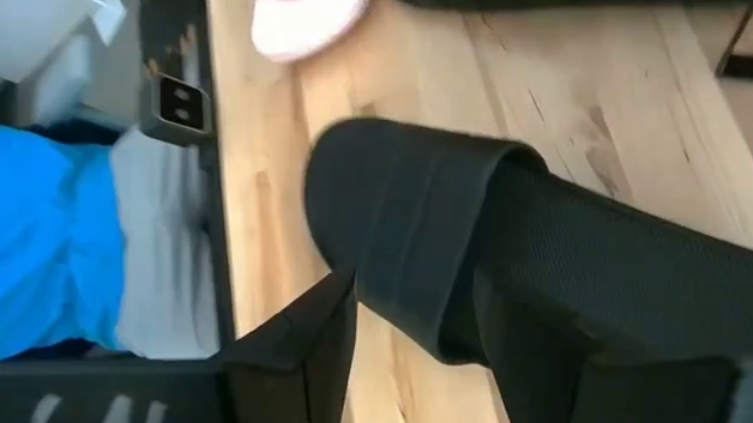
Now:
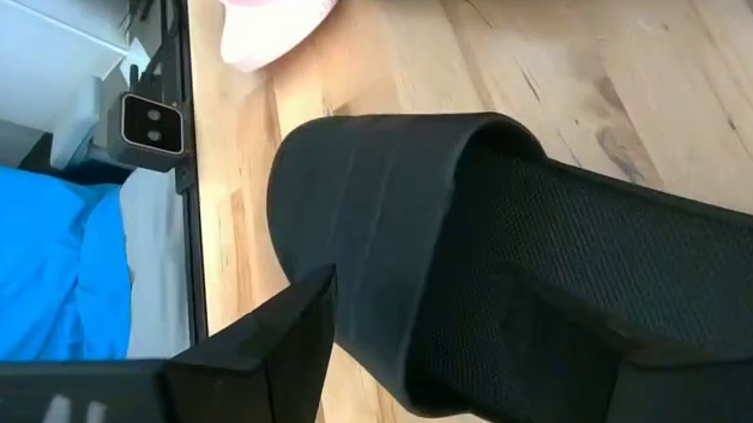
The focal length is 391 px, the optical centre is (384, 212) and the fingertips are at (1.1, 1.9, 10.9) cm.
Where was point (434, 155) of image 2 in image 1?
[471, 171]
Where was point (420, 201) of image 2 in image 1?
[458, 207]
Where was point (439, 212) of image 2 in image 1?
[473, 218]
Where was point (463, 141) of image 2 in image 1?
[495, 164]
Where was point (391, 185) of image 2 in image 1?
[433, 191]
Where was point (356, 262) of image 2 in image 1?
[398, 250]
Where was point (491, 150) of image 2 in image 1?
[507, 164]
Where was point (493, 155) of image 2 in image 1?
[509, 168]
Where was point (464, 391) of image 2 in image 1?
[476, 346]
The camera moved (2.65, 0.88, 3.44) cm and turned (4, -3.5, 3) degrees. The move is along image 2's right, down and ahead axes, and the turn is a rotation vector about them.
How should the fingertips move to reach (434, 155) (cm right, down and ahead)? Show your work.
In image 1: (471, 171)
Lens distortion: small
Corrected for the turn = (471, 171) rotated by (-4, 3.5, -3) degrees = (494, 193)
Disparity in x = 494 - 434 = 60 px
Pixels from centre = 494 - 384 = 110 px
Depth = (focal length * move right - pixels from centre * move ahead) / disparity = (391 * 2.65 - 110 * 3.44) / 60 = (1036.15 - 378.4) / 60 = 657.75 / 60 = 11.0 cm
Right of the camera = (x - centre x) * depth / focal length = (434 - 384) * 11.0 / 391 = 1.4 cm
Down from the camera = (y - centre y) * depth / focal length = (155 - 212) * 11.0 / 391 = -1.6 cm
Offset = (right, down, depth) - fingertips = (1.4, -1.6, 11.0) - (1.1, 1.9, 10.9) = (0.3, -3.5, 0.1) cm
Would closing now pinch that exact spot? no
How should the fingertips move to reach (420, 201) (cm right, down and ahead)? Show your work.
In image 1: (458, 207)
Lens distortion: small
Corrected for the turn = (458, 207) rotated by (-4, 3.5, -3) degrees = (484, 230)
Disparity in x = 484 - 420 = 64 px
Pixels from centre = 484 - 384 = 100 px
Depth = (focal length * move right - pixels from centre * move ahead) / disparity = (391 * 2.65 - 100 * 3.44) / 64 = (1036.15 - 344) / 64 = 692.15 / 64 = 10.8 cm
Right of the camera = (x - centre x) * depth / focal length = (420 - 384) * 10.8 / 391 = 1.0 cm
Down from the camera = (y - centre y) * depth / focal length = (201 - 212) * 10.8 / 391 = -0.3 cm
Offset = (right, down, depth) - fingertips = (1.0, -0.3, 10.8) - (1.1, 1.9, 10.9) = (-0.1, -2.2, -0.1) cm
Would closing now pinch that exact spot? no
